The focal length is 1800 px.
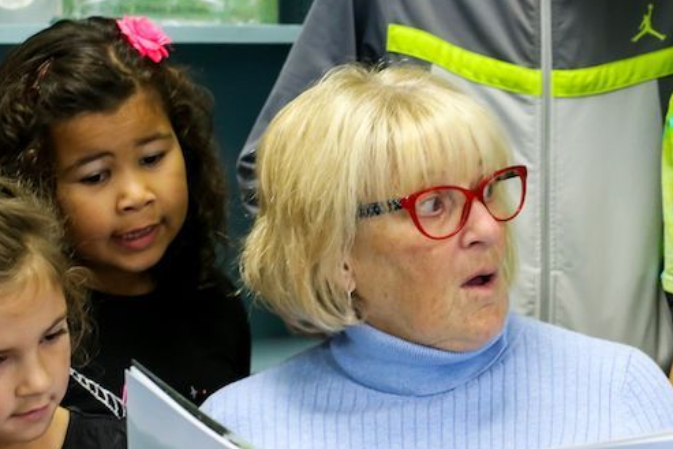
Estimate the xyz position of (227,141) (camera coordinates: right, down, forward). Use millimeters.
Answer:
(-185, -141, 3073)

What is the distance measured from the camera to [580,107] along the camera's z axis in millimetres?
2154

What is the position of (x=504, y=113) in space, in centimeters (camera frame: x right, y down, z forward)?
(20, -13, 217)

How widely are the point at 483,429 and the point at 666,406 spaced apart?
0.17m

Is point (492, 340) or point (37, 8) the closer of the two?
point (492, 340)

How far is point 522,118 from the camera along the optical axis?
217 cm

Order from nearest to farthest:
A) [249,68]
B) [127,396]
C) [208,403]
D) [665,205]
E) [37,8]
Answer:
1. [127,396]
2. [208,403]
3. [665,205]
4. [37,8]
5. [249,68]

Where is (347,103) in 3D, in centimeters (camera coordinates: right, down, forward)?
(1, -11, 166)

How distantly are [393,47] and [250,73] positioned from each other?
0.92 m

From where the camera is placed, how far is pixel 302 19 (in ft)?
10.2

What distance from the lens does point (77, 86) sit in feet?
6.66

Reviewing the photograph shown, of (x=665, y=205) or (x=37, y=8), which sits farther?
(x=37, y=8)

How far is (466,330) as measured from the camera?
164 cm

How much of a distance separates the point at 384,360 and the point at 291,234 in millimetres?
146

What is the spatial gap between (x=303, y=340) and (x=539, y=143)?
92 cm

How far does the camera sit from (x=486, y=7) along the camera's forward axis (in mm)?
2171

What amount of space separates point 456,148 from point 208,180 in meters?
0.61

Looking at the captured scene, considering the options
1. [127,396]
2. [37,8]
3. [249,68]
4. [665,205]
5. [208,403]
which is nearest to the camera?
[127,396]

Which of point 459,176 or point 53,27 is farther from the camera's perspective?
point 53,27

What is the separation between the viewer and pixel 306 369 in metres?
1.72

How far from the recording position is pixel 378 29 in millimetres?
2220

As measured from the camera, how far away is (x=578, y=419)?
5.39 ft

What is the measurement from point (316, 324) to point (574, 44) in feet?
2.10
